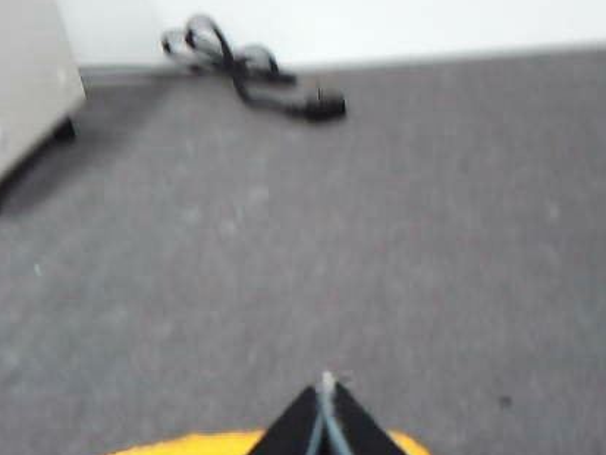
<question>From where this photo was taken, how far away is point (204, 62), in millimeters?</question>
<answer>744 millimeters</answer>
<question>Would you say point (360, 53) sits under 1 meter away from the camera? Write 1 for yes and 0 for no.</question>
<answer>1</answer>
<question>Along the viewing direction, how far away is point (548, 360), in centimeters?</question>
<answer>29.9 centimeters</answer>
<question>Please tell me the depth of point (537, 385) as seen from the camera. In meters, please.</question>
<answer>0.286 meters</answer>
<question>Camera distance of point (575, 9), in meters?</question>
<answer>0.697 meters</answer>
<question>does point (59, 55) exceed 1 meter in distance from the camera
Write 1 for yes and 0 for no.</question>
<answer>0</answer>
